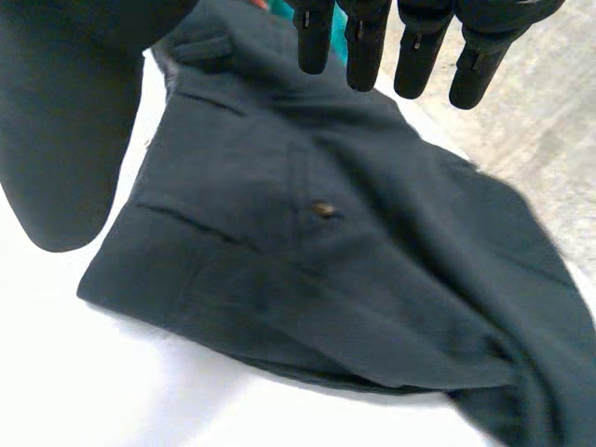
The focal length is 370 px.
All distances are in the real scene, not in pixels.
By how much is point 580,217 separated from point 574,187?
0.049 m

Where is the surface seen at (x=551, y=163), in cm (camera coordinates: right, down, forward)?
(42.9, -9.5, 60.7)

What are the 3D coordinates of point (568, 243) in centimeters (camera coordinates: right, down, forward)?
(45.0, 3.8, 59.7)

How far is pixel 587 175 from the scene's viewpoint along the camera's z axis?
0.574m

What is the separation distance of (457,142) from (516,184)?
136 mm

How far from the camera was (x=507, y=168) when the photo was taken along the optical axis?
65.7 centimetres

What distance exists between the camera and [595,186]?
56.8 centimetres

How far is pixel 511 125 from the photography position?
2.123ft

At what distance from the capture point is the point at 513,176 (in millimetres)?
649

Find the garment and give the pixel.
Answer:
(326, 262)

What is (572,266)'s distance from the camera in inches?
23.06

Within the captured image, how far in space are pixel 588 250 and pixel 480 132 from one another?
0.873 ft

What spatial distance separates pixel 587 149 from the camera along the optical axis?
0.572 metres

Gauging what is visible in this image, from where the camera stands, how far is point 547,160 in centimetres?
61.2
